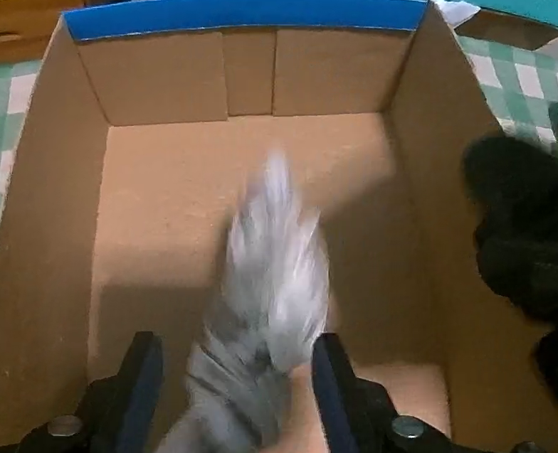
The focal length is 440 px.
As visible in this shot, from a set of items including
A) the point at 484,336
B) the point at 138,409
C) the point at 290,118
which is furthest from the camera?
the point at 290,118

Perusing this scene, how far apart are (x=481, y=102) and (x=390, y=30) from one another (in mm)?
85

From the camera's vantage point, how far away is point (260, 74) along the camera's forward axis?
0.277 metres

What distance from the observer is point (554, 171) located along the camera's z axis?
0.110 meters

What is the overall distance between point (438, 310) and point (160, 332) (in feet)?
0.560

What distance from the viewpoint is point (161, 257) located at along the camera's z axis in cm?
26.7

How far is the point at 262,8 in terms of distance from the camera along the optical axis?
0.229 metres

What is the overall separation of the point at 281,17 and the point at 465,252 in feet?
0.554

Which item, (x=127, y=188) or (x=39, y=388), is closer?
(x=39, y=388)

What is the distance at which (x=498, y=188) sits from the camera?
115mm

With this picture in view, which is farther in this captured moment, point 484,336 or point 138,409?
point 484,336

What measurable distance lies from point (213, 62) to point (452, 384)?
0.249 metres

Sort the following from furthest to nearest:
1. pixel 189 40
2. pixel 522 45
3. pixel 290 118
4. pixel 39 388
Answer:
pixel 522 45 → pixel 290 118 → pixel 189 40 → pixel 39 388

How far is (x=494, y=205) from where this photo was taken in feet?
0.379

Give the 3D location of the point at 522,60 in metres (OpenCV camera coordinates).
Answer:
(0.247, -0.164, 0.364)

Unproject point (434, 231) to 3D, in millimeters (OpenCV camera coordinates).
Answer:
(98, 3, 262)

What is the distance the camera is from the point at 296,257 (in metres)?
0.210

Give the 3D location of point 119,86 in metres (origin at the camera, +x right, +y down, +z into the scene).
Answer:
(-0.107, -0.096, 0.270)

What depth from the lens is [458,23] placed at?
0.493 m

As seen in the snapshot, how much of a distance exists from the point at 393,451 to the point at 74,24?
0.261 metres

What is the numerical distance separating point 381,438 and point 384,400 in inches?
0.52

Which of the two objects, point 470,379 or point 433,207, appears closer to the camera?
point 470,379

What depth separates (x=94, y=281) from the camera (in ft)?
0.836
